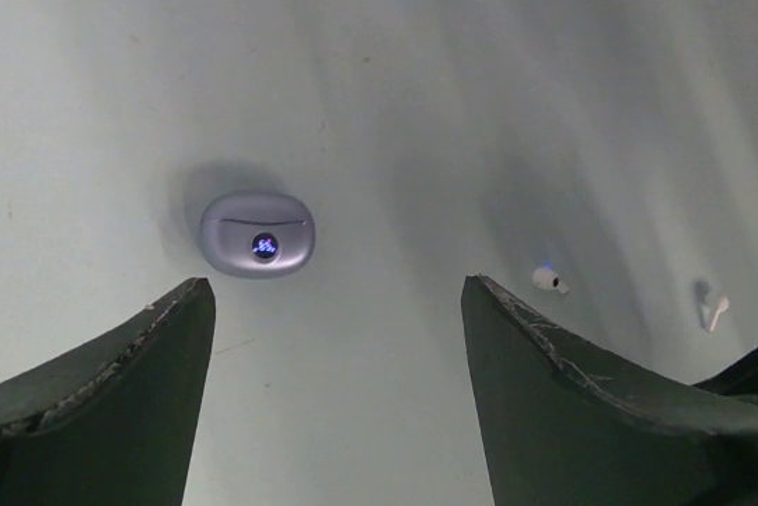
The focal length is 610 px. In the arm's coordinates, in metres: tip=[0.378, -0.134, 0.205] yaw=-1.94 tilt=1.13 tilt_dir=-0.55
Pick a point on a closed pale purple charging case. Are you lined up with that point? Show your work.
Closed pale purple charging case: at (258, 234)
Spot straight below the gripper: (211, 327)
Offset right in the image ≈ 0.018 m
Offset up in the image ≈ 0.048 m
Image right, in the arm's axes = (cos(yaw), sin(yaw)) = (cos(-1.94), sin(-1.94)) = (-0.361, -0.933)
Image up, in the arm's axes = (-sin(yaw), cos(yaw)) = (0.933, -0.361)
Move = offset right × image right + offset up × image up = 0.018 × (-0.361, -0.933) + 0.048 × (0.933, -0.361) = (0.038, -0.034) m
Target = tip + move = (0.378, -0.134) + (0.038, -0.034) = (0.416, -0.168) m
Distance to move = √(0.038² + (-0.034)²) = 0.051 m
Lined up (within 0.02 m)? 0.051 ≥ 0.02, so no
